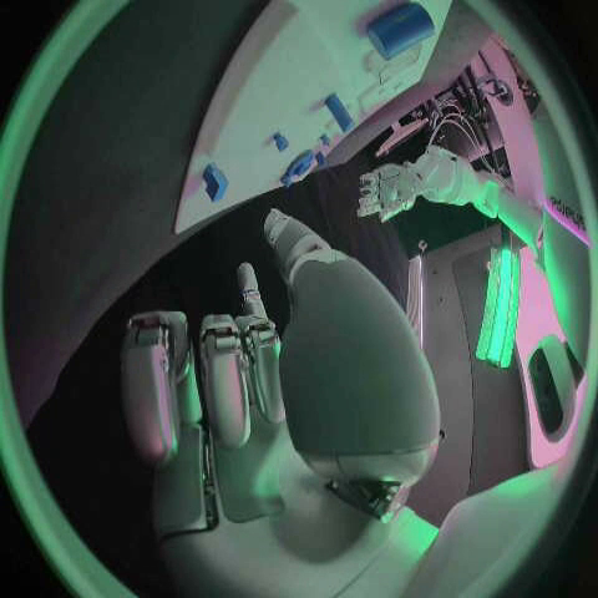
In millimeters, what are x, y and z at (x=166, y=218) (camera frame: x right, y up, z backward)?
(-131, 65, -135)

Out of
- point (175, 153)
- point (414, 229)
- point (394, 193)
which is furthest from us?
point (414, 229)

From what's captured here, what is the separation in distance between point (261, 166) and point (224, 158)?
3.07 inches

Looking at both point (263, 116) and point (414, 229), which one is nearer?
point (263, 116)

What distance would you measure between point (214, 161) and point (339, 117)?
12.5 centimetres

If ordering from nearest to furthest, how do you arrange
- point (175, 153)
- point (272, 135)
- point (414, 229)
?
point (175, 153) → point (272, 135) → point (414, 229)

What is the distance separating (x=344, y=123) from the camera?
13.1 centimetres

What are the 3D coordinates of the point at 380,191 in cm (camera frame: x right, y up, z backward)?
(21.3, 21.2, -35.5)

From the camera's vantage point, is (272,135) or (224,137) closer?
(224,137)

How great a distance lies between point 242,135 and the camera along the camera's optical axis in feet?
0.34

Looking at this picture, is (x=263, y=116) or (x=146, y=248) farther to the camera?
(x=146, y=248)

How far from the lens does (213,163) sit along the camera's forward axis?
0.12 metres

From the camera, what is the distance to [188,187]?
12.2 cm

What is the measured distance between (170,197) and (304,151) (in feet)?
0.72

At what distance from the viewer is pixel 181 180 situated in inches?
4.42

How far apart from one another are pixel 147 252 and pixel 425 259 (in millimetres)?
3127

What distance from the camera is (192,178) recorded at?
117 millimetres

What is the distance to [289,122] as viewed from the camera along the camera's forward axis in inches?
5.17

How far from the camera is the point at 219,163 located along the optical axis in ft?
0.40

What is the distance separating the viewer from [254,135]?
0.12 m

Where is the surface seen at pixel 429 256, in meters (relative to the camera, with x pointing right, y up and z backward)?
(2.181, 0.542, -2.194)

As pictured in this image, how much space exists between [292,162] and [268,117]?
16.4 cm

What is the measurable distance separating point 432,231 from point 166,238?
121.14 inches
